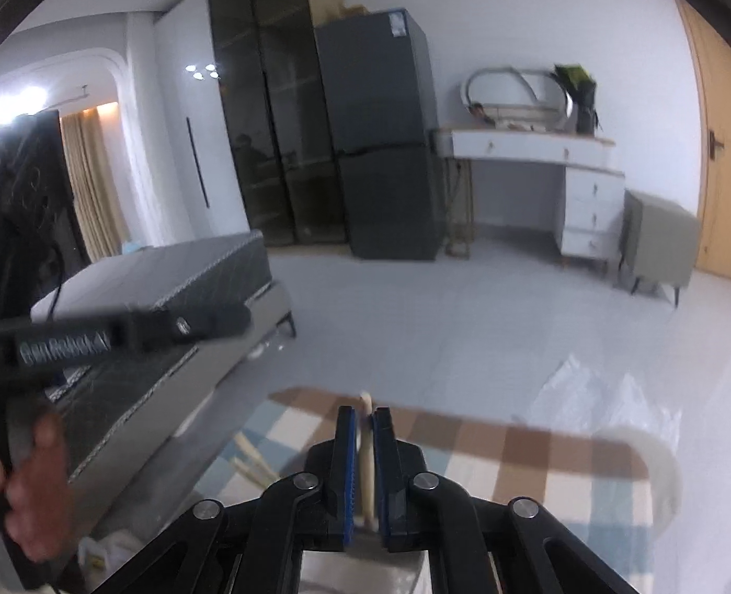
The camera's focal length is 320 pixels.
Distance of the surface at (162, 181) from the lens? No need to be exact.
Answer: 2.1 metres
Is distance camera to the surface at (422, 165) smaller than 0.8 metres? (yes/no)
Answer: No
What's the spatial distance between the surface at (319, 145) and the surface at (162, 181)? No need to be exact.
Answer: 1.4 metres
